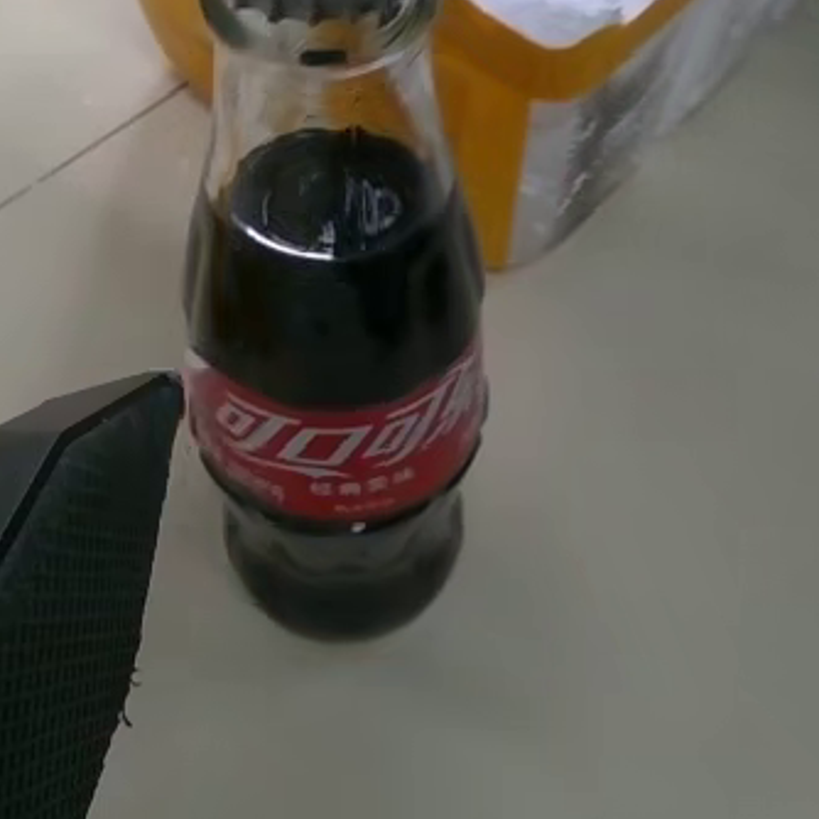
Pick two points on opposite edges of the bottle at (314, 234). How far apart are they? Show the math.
Physical size ~ 4.4 cm
Opposite edges: (190, 238), (472, 231)
Size in pixels = sqrt((472 - 190)**2 + (238 - 231)**2) = 282 px
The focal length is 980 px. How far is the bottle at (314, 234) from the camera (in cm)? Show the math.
Distance from the camera = focal length * physical size / size in pixels = 980 * 4.4 / 282 = 15.3 cm
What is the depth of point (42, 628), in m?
0.068
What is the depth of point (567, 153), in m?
0.232
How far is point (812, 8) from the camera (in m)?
0.358
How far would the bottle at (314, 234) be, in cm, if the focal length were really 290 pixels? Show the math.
Distance from the camera = focal length * physical size / size in pixels = 290 * 4.4 / 282 = 4.5 cm
